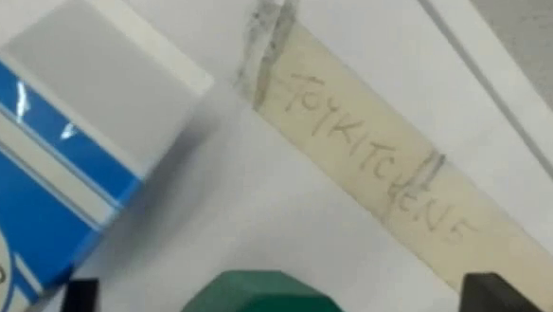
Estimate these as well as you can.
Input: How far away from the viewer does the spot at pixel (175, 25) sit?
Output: The spot at pixel (175, 25) sits about 177 millimeters away.
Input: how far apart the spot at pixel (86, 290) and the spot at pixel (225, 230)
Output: I get 47 millimeters.
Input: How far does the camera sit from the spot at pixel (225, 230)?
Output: 179 millimeters, roughly.
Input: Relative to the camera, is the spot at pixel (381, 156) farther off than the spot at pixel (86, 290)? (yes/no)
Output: yes
